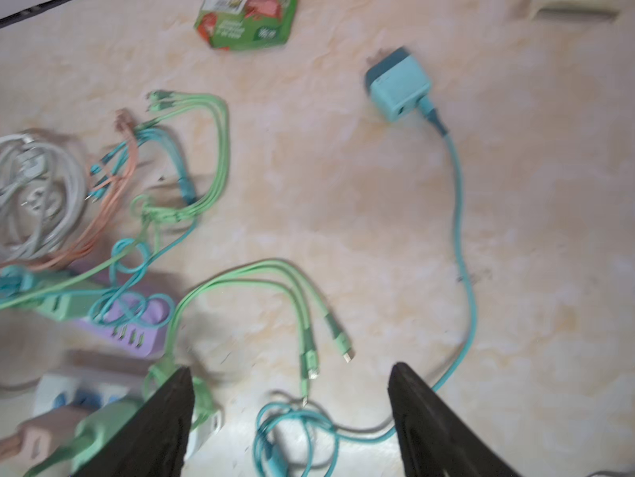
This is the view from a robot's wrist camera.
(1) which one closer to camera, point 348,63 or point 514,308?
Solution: point 514,308
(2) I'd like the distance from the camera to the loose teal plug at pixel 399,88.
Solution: 9.2 in
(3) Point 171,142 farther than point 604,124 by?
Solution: 2.2 in
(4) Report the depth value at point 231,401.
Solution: 9.9 in
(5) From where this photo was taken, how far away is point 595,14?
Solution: 9.5 in
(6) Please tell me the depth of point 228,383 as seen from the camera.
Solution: 10.0 in
